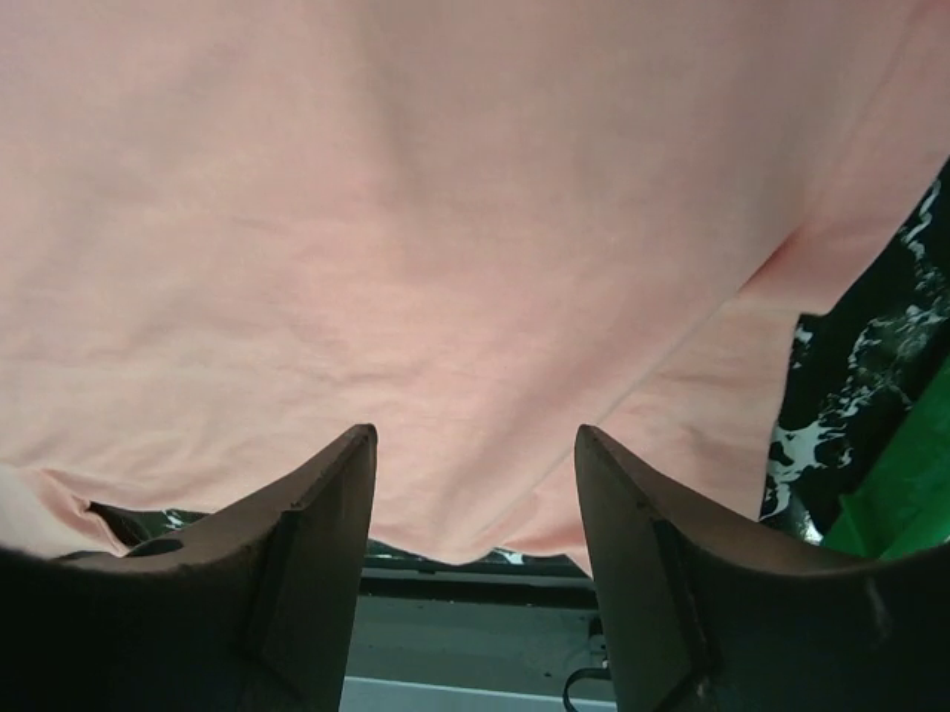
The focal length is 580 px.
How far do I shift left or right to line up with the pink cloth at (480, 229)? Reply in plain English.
About 0.002 m right.
